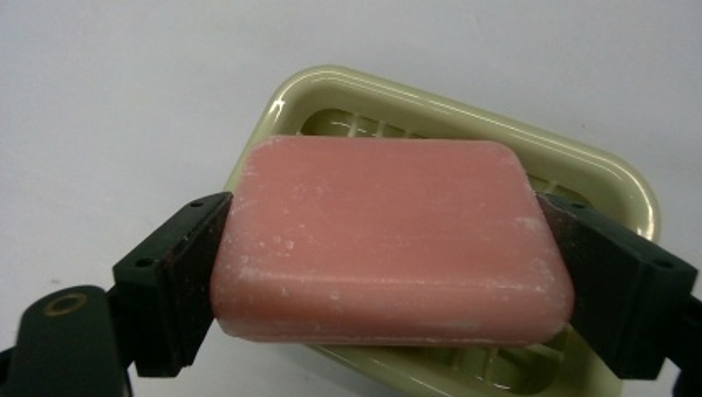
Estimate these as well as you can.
How long is the pink soap bar, as best you can tell? Round it.
Answer:
0.07 m
Nearer to camera: the pink soap bar, or the soap dish?
Answer:
the pink soap bar
